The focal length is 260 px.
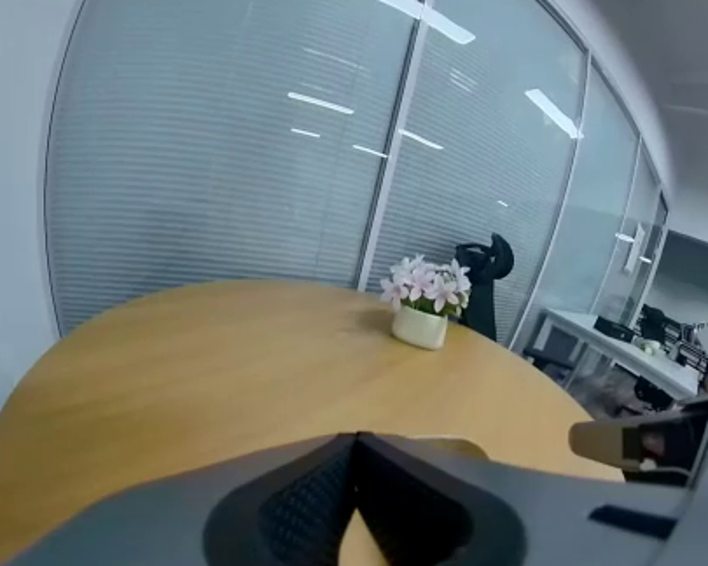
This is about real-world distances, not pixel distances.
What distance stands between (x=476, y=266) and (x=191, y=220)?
91.0 cm

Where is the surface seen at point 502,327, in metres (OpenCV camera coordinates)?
(0.823, 0.235, 1.332)

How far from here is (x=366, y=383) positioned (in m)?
0.377

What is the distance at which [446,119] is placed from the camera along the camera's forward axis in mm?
843

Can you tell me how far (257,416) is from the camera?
0.864 feet

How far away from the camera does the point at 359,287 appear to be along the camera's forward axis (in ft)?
3.015

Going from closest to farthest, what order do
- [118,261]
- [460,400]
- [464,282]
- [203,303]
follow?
1. [460,400]
2. [203,303]
3. [464,282]
4. [118,261]

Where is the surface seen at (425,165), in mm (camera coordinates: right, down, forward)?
(248, -415, 875)

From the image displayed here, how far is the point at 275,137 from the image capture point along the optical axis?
694 mm

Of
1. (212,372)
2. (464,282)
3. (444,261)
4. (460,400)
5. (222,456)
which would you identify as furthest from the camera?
(444,261)

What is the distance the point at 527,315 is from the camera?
1.366m

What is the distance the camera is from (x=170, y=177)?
0.626 meters

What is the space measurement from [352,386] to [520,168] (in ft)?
3.907

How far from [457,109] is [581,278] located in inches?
59.15

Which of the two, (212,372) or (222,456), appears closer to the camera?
(222,456)

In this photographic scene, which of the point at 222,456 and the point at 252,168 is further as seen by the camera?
the point at 252,168

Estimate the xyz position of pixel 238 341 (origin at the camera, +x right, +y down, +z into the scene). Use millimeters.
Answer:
(-190, 94, 405)

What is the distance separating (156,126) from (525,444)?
3.456 feet

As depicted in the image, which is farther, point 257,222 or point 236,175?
point 257,222

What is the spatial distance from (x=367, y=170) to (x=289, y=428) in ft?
2.548

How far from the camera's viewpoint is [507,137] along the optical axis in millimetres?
950

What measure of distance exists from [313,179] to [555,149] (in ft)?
3.913

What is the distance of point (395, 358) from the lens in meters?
0.470
